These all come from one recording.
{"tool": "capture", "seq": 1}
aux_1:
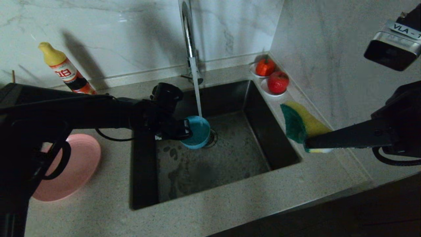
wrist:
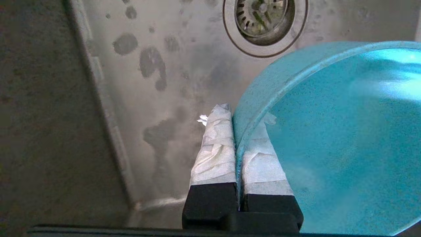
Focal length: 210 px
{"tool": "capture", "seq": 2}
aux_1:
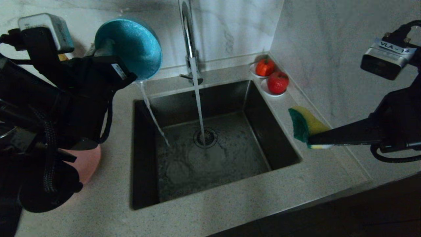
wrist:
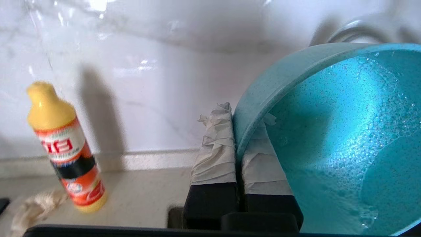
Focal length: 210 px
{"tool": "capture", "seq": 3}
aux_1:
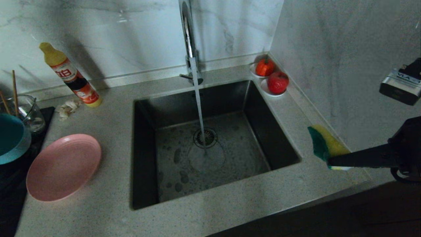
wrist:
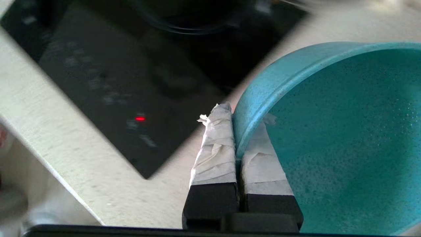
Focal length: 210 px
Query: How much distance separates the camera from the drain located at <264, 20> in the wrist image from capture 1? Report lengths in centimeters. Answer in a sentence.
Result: The distance from the camera to the drain located at <264, 20> in the wrist image from capture 1 is 29.0cm.
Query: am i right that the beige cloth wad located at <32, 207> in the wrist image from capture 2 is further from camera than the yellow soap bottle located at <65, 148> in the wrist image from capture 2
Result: yes
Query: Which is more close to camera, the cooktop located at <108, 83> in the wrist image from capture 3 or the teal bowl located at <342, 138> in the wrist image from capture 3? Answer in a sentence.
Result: In the depth comparison of the cooktop located at <108, 83> in the wrist image from capture 3 and the teal bowl located at <342, 138> in the wrist image from capture 3, the closer one is the teal bowl.
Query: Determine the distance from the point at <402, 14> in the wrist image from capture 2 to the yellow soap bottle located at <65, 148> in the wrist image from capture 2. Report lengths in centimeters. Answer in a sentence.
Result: The distance separating the point at <402, 14> in the wrist image from capture 2 and the yellow soap bottle located at <65, 148> in the wrist image from capture 2 is roughly 60.8cm.
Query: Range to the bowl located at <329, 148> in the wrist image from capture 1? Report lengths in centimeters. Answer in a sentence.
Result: In camera coordinates, the bowl located at <329, 148> in the wrist image from capture 1 has a depth of 18.7cm.
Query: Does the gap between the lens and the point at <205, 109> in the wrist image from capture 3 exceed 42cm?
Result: no
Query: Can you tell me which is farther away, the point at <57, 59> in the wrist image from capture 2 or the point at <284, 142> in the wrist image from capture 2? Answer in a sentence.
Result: Out of the point at <57, 59> in the wrist image from capture 2 and the point at <284, 142> in the wrist image from capture 2, the one further from the camera is the point at <57, 59> in the wrist image from capture 2.
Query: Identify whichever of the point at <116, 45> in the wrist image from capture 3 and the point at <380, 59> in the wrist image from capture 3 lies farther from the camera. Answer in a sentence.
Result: Given the point at <116, 45> in the wrist image from capture 3 and the point at <380, 59> in the wrist image from capture 3, the farther one from the lens is the point at <116, 45> in the wrist image from capture 3.
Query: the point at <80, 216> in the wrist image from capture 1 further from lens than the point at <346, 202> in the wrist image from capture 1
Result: yes
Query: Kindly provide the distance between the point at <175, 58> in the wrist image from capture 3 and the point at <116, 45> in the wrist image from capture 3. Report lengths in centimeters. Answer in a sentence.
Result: The Euclidean distance from the point at <175, 58> in the wrist image from capture 3 to the point at <116, 45> in the wrist image from capture 3 measures 8.8cm.
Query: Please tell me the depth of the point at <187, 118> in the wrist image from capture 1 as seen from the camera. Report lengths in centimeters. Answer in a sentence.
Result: The point at <187, 118> in the wrist image from capture 1 has a depth from the camera of 30.9cm.
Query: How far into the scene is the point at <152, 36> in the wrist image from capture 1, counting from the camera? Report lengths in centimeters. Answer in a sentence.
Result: From where the picture was taken, the point at <152, 36> in the wrist image from capture 1 is about 26.9cm away.
